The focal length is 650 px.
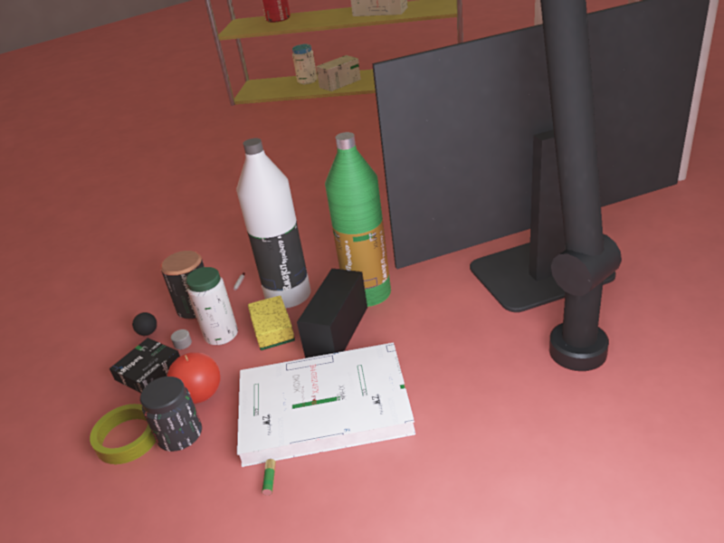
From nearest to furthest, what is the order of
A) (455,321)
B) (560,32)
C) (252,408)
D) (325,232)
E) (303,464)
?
(560,32) → (303,464) → (252,408) → (455,321) → (325,232)

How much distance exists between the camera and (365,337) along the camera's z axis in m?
1.104

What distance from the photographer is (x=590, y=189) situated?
837 mm

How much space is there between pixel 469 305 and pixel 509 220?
16.4 cm

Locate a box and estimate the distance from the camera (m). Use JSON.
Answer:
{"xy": [144, 365], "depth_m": 1.070}

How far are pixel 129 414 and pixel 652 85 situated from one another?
0.977 meters

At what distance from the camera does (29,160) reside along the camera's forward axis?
1.934 meters

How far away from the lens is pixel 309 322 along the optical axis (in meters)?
1.023

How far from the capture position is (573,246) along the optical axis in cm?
88.3

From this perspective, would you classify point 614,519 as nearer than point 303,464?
Yes

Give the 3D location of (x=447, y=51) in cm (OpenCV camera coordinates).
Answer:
(11.8, -30.5, 90.0)

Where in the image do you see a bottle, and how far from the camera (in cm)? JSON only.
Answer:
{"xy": [272, 227], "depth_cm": 109.8}

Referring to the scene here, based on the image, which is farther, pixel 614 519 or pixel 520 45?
pixel 520 45

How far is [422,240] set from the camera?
3.469ft

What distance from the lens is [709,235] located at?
4.000 feet

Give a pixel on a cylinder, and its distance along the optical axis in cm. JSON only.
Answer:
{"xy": [181, 339], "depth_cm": 112.5}

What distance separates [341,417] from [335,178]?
37.6 centimetres

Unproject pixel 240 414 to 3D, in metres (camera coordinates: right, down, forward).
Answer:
(-0.179, 0.210, 0.957)

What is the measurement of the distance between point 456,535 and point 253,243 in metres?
0.587

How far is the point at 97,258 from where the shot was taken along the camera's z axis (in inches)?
56.07
